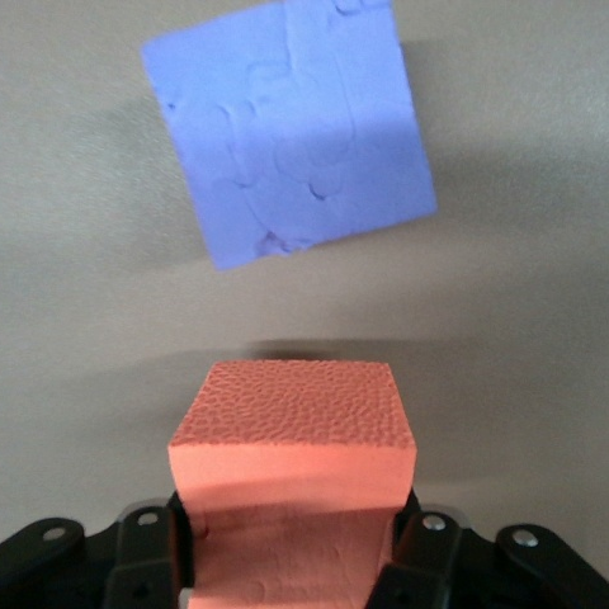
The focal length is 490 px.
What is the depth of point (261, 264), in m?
0.192
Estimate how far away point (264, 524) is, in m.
0.123
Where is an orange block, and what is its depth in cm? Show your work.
Pixel: (292, 453)
Edges: (176, 484), (410, 484)
Apparent span = 410 - 176 = 234 px
Real span ≈ 5.7 cm
Depth = focal length × real span / apparent span = 490 × 5.7 / 234 = 11.9 cm
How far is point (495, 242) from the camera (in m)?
0.192
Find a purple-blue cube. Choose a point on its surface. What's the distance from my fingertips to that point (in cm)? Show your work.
Where the fingertips would meet: at (300, 495), depth ≈ 16.4 cm
Purple-blue cube: at (283, 95), depth ≈ 12.4 cm
Forward = object depth - fingertip depth = 12.4 - 16.4 = -4.0 cm
Right of the fingertips ≈ -0.2 cm
Down from the fingertips ≈ -11.6 cm
Straight-line distance = √(forward² + right² + down²) = √((-4.0)² + (-0.2)² + (-11.6)²) = 12.3 cm
